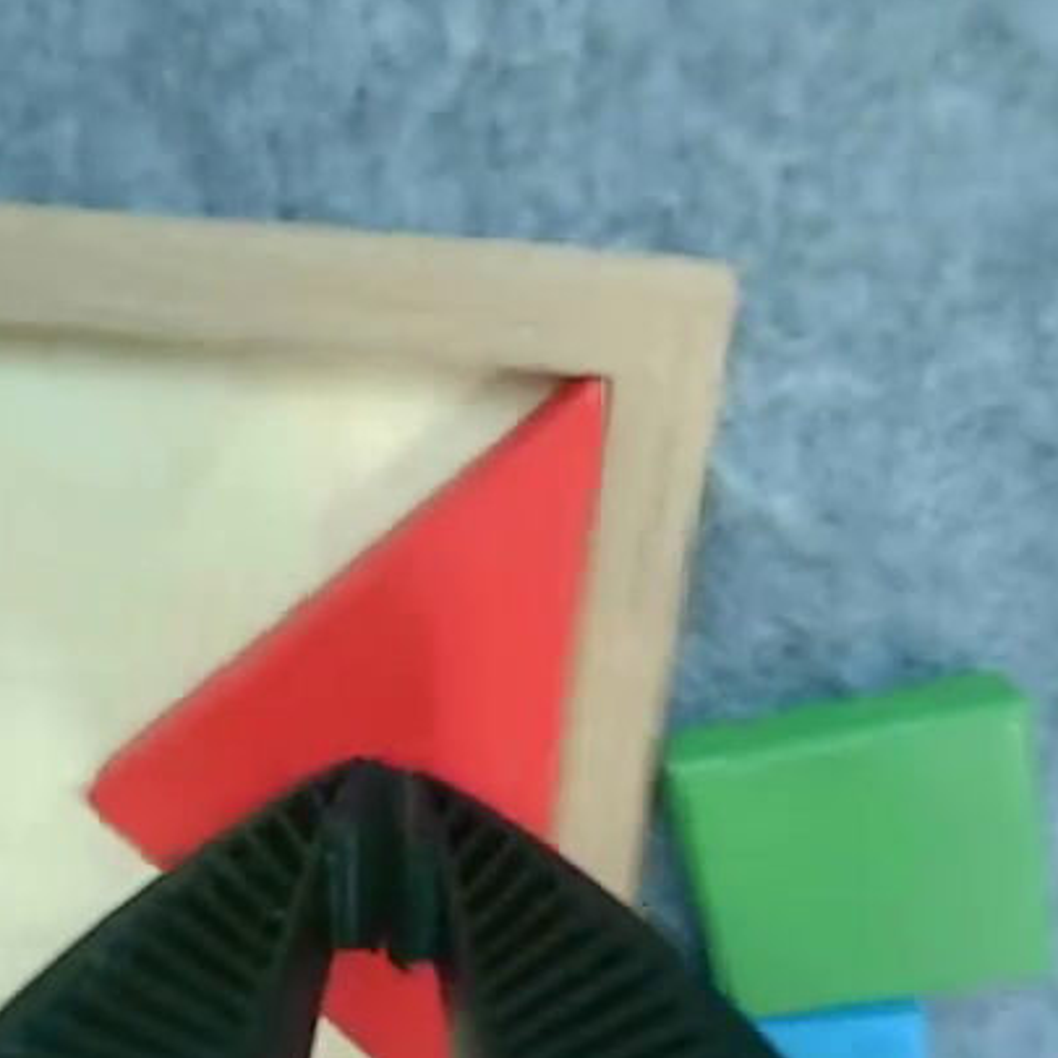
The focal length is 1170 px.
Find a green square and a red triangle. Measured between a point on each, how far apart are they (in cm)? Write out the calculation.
Green square: at (860, 834), depth ≈ 12.0 cm
Red triangle: at (424, 662), depth ≈ 11.4 cm
Offset in the image plane ≈ 4.8 cm
Depth offset = 12.0 - 11.4 = 0.6 cm
Distance = √(offset in the image plane² + depth offset²) = √(4.8² + 0.6²) = 4.8 cm
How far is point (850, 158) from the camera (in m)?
0.103
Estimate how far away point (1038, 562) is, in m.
0.118
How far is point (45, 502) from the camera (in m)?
0.116
